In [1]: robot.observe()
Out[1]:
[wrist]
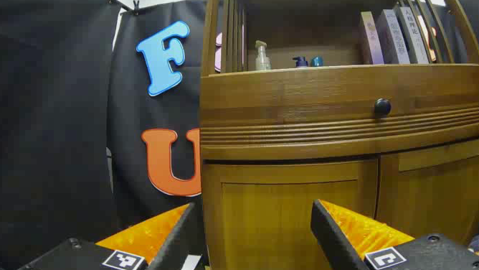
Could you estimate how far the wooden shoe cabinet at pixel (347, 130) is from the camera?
Approximately 300 mm.

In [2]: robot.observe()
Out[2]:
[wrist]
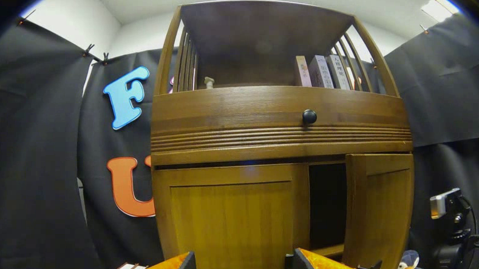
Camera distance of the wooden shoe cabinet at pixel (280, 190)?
About 306 mm.

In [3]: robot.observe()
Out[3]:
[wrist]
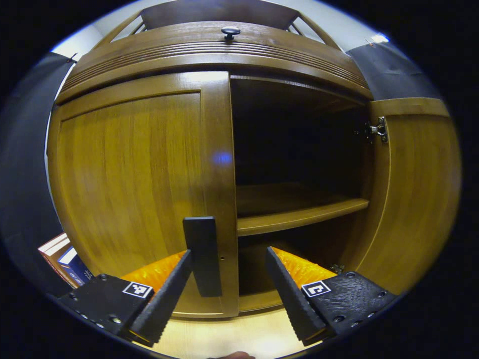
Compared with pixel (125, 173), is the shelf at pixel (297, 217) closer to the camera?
no

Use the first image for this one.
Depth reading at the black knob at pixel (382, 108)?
Roughly 277 mm from the viewpoint.

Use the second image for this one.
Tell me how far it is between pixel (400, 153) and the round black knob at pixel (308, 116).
Looks like 249 mm.

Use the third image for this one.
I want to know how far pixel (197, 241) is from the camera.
Its depth is about 136 mm.

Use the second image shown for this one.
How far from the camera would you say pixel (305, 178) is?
312 mm or so.

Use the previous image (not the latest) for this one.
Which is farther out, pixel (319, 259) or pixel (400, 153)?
My answer is pixel (400, 153).

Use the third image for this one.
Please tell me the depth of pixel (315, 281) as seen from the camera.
The depth is 71 mm.

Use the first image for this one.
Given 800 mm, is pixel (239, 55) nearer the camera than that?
yes

